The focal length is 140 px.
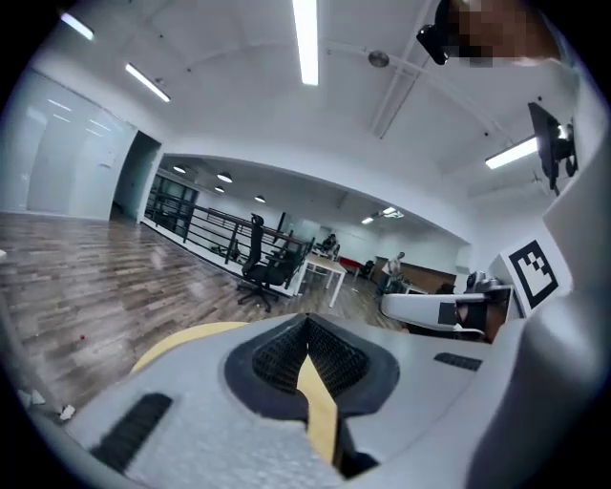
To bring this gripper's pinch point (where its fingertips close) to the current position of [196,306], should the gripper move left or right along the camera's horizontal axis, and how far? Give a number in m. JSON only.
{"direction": "left", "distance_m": 1.224}

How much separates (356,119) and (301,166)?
58.55 inches

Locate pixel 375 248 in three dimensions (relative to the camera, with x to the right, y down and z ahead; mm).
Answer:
(2726, 208, 5371)

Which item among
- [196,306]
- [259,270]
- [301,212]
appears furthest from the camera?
[301,212]

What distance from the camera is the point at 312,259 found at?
2827mm

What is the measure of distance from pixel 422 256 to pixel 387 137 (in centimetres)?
360.2

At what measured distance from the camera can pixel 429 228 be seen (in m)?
3.799

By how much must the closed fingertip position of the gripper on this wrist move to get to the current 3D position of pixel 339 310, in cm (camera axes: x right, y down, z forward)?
(61.2, 121.3, 242.7)

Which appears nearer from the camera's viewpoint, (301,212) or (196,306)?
(196,306)

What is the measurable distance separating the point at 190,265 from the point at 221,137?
110.40 inches

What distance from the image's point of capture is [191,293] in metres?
1.458

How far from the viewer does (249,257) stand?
71.10 inches

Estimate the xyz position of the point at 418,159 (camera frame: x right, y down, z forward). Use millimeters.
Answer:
(2244, -1674, 2223)

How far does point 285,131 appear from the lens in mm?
2390

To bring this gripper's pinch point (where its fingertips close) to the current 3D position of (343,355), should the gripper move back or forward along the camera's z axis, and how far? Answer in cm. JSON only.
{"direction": "back", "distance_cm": 4.5}

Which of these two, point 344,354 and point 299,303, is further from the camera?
point 299,303

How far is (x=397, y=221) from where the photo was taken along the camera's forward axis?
16.762ft

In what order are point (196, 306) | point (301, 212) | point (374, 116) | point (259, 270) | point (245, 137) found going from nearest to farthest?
point (196, 306) < point (259, 270) < point (374, 116) < point (245, 137) < point (301, 212)

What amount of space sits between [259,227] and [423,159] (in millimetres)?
3371

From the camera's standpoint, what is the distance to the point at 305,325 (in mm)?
95

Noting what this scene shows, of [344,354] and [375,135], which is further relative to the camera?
[375,135]

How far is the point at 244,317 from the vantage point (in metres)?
1.493

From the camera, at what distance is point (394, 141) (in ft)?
7.294

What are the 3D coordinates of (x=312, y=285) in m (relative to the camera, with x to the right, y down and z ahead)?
(0.159, 1.049, 3.558)

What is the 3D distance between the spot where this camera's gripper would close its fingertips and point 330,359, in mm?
41

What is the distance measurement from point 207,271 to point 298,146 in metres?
2.780

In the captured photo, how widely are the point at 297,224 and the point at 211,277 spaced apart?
12.213 feet
